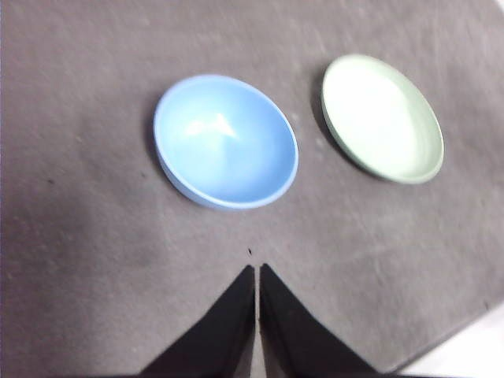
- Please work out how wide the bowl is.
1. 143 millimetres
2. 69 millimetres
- 1. 143 millimetres
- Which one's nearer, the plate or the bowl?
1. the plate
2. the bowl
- 2. the bowl
